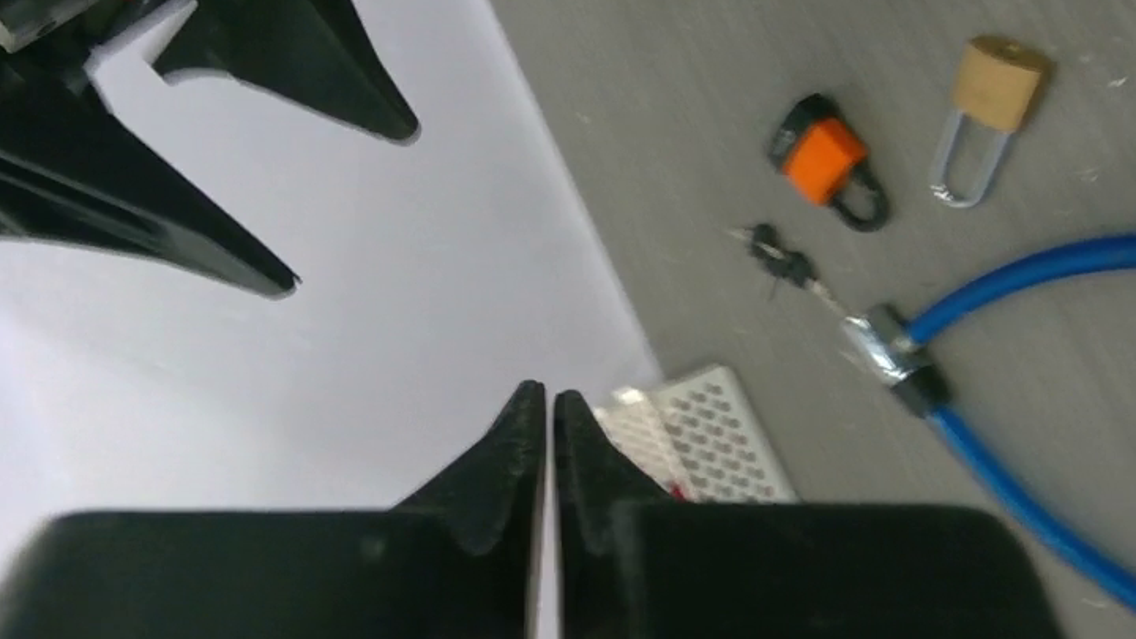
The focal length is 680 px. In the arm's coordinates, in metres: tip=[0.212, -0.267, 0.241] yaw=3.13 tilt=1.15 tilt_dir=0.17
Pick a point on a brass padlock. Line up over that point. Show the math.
Brass padlock: pixel (1004, 68)
Going straight down, the gripper lands: right of the image
Offset right in the image ≈ -0.060 m
Offset up in the image ≈ -0.026 m
Image right, in the arm's axes = (cos(yaw), sin(yaw)) = (cos(3.13), sin(3.13)) = (-1.000, 0.012)
Image up, in the arm's axes = (-sin(yaw), cos(yaw)) = (-0.012, -1.000)
Move = offset right × image right + offset up × image up = -0.060 × (-1.000, 0.012) + (-0.026) × (-0.012, -1.000) = (0.060, 0.025) m
New position = tip + move = (0.212, -0.267) + (0.060, 0.025) = (0.272, -0.242) m
Distance to move = √(0.060² + 0.025²) = 0.065 m
Lined up to begin with (within 0.02 m)? 0.065 ≥ 0.02, so no
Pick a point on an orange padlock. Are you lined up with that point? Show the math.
Orange padlock: pixel (818, 152)
Going straight down, the gripper lands: right of the image
Offset right in the image ≈ -0.113 m
Offset up in the image ≈ -0.113 m
Image right, in the arm's axes = (cos(yaw), sin(yaw)) = (cos(3.13), sin(3.13)) = (-1.000, 0.012)
Image up, in the arm's axes = (-sin(yaw), cos(yaw)) = (-0.012, -1.000)
Move = offset right × image right + offset up × image up = -0.113 × (-1.000, 0.012) + (-0.113) × (-0.012, -1.000) = (0.114, 0.112) m
New position = tip + move = (0.212, -0.267) + (0.114, 0.112) = (0.326, -0.155) m
Distance to move = √(0.114² + 0.112²) = 0.160 m
Lined up (within 0.02 m)? 0.160 ≥ 0.02, so no
